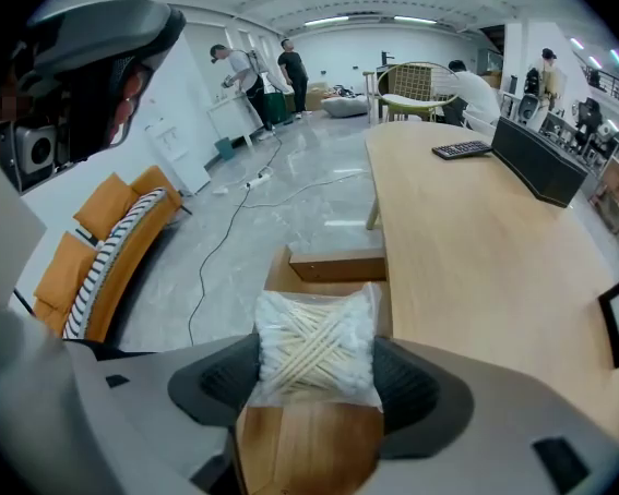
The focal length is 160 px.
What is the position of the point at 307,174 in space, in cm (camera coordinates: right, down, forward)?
(-2.0, -56.5, 122.7)

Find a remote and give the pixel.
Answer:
(460, 149)

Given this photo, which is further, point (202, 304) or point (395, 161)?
point (202, 304)

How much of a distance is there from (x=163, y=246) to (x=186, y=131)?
152.8cm

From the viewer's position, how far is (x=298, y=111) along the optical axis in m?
3.381

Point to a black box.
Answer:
[539,160]

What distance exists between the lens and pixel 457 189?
0.615 ft

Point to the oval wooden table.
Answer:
[479, 245]

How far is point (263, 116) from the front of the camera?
2417 millimetres

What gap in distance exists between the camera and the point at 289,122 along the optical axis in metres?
2.733

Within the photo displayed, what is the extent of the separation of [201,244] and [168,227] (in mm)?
738

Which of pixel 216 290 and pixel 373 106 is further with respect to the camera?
pixel 373 106

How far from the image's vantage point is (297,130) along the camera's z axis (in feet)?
7.292

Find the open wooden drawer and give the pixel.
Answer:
(299,468)

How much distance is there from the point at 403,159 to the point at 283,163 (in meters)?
1.440

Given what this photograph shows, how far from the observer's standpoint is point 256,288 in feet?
2.343

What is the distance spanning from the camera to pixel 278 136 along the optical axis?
2.189 meters

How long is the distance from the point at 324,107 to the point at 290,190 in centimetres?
238.1

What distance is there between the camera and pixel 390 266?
14.7cm

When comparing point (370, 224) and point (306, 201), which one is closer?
point (370, 224)

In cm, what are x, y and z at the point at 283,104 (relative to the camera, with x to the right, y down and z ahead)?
(-50.3, -265.5, 249.6)
